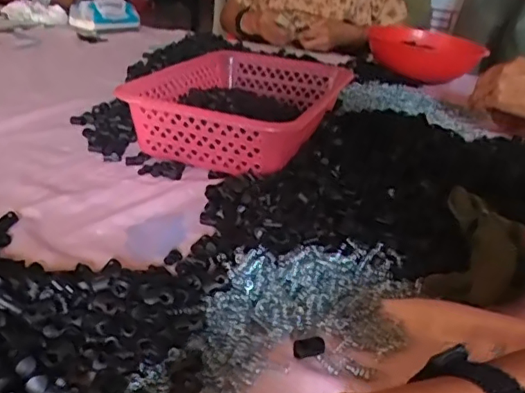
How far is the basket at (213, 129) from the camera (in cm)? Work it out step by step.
Endpoints: (113, 93), (319, 123)
Actual size ≈ 26.8 cm
Apparent size = √((319 − 113)² + (123 − 93)²) = 208 px
Focal length ≈ 550 px
Depth = focal length × actual size / apparent size = 550 × 26.8 / 208 = 70.9 cm
